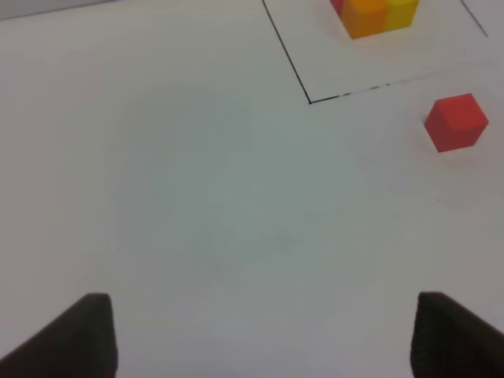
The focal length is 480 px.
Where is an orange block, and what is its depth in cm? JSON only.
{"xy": [365, 16], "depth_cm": 55.4}
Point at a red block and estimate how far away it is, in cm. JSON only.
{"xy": [455, 122], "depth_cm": 46.5}
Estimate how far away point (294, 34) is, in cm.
58.6
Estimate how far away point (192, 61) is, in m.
0.56
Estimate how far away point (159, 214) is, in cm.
46.0
